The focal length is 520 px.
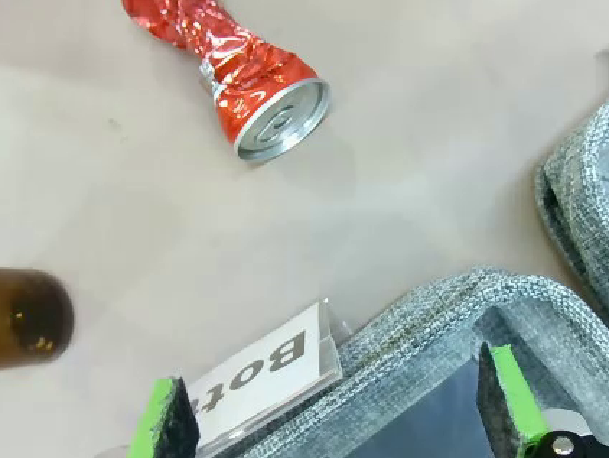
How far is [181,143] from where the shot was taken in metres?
0.273

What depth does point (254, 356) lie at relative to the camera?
236mm

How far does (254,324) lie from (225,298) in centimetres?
2.0

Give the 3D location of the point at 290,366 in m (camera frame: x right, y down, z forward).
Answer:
(-0.005, 0.053, 0.199)

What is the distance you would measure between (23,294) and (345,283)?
0.163 metres

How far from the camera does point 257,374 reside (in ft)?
0.697

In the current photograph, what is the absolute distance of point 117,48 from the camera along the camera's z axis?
0.288 metres

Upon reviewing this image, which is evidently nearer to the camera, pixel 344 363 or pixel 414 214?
pixel 344 363

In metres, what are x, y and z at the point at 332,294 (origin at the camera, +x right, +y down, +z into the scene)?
(0.014, 0.031, 0.251)

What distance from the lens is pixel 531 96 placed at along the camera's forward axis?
24.4cm

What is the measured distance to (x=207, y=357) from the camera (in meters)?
0.259

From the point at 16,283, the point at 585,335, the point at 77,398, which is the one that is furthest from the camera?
the point at 77,398

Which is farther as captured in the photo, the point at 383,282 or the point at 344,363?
the point at 383,282

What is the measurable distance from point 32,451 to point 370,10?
0.323 meters

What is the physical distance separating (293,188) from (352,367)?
0.357 ft

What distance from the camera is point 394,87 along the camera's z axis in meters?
0.257

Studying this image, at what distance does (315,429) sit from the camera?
17.1cm

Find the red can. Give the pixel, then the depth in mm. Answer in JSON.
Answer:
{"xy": [227, 68], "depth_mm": 224}
